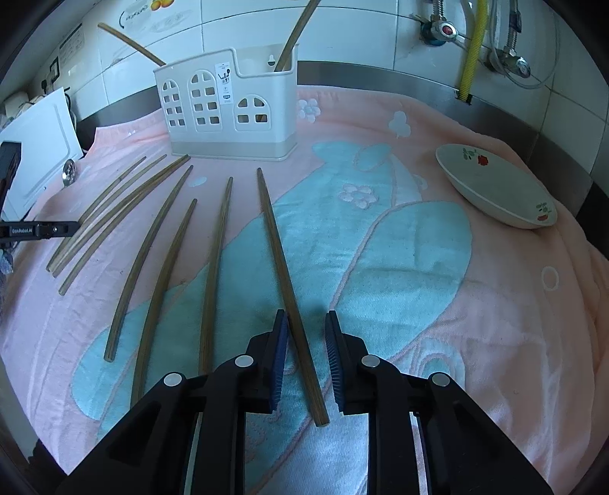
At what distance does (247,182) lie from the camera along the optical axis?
227 millimetres

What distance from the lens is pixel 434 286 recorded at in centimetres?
14.1

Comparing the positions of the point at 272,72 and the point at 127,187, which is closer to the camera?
the point at 272,72

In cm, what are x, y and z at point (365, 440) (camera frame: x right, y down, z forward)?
(3.0, 8.8, 8.5)

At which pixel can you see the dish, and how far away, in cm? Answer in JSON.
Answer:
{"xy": [495, 190], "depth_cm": 22.1}

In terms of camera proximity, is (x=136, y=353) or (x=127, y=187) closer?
(x=136, y=353)

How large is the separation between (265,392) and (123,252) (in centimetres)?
18.7

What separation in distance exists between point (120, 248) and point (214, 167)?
0.14 meters

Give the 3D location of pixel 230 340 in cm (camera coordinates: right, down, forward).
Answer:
(-4.1, 4.6, 12.1)

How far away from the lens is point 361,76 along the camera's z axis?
267 mm

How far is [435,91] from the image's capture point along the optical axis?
0.25 m

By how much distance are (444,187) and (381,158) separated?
0.09 metres

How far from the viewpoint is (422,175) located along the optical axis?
0.808ft

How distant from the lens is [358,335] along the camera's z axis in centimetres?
12.3

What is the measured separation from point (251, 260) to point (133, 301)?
0.311 ft

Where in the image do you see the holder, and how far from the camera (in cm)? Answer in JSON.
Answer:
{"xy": [228, 107], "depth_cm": 21.4}

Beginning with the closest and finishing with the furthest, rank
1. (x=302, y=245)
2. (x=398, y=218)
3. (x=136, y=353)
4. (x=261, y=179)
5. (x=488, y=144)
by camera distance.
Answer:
(x=136, y=353) → (x=302, y=245) → (x=398, y=218) → (x=261, y=179) → (x=488, y=144)

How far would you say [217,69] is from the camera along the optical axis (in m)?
0.18

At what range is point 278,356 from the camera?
84mm
